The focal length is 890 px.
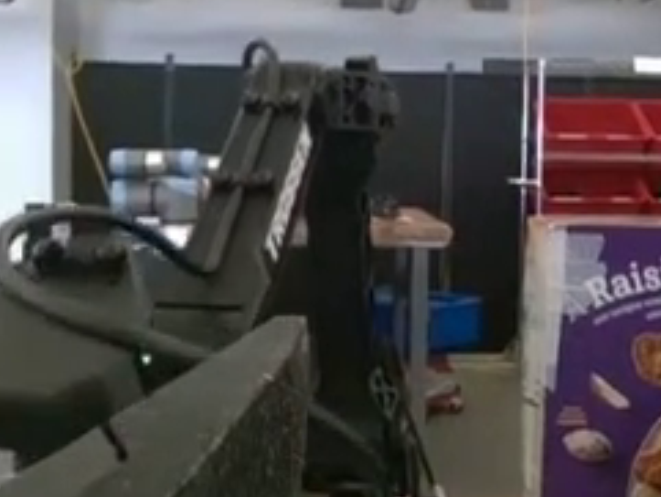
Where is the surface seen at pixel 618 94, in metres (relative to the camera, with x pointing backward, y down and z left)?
(-4.814, -0.869, -1.632)

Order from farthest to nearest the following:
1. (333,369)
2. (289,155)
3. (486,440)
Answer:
(486,440) > (333,369) > (289,155)

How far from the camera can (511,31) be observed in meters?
5.192

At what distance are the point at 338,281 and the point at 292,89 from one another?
169 mm

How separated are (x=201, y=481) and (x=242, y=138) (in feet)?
1.423

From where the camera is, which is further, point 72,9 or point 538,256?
point 72,9

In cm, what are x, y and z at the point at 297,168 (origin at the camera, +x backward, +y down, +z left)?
(-50.6, -4.6, 1.8)

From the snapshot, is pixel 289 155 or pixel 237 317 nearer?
pixel 237 317

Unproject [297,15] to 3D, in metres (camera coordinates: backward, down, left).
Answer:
(-5.340, -1.422, 0.192)

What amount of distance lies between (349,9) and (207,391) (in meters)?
5.408

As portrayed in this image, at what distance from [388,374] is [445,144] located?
410.7 centimetres

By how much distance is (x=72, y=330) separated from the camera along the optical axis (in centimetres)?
30.3

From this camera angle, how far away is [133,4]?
541.8 centimetres

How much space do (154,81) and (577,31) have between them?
2.493m

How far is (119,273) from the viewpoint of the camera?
0.329m

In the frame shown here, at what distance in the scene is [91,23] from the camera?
543.4 centimetres

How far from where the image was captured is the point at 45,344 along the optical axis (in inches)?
11.85

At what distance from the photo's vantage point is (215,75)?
5098 mm

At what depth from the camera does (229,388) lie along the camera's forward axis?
8.4 centimetres

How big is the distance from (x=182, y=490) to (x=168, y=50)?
555.6cm

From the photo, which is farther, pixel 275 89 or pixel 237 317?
pixel 275 89

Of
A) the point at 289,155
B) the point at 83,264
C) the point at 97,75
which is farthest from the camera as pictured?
the point at 97,75

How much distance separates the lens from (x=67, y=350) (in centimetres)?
29.9
